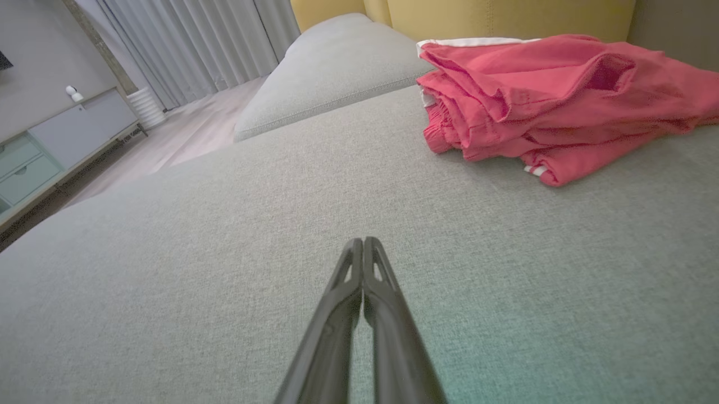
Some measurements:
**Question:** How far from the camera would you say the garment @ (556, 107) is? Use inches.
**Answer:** around 6.7 inches

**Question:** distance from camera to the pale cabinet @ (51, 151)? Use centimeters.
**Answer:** around 178.1 centimeters

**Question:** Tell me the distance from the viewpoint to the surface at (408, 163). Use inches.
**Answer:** around 9.5 inches

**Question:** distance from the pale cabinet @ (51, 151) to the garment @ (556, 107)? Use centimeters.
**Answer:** around 277.7 centimeters

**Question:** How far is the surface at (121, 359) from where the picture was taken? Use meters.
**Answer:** around 0.184 meters

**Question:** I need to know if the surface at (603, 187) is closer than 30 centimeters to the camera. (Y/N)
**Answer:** Y

